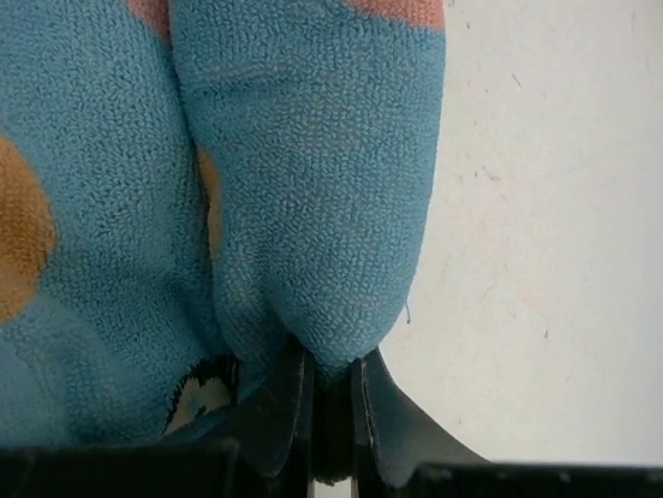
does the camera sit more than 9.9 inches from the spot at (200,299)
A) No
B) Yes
A
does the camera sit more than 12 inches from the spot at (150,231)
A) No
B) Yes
A
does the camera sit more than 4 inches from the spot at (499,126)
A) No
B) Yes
B
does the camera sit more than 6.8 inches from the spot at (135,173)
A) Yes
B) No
B
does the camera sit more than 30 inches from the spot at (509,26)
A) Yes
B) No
B
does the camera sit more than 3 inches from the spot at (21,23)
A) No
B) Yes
B
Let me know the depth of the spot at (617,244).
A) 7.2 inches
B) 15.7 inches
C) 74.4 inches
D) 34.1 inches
B
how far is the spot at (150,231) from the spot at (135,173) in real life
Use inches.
0.5 inches
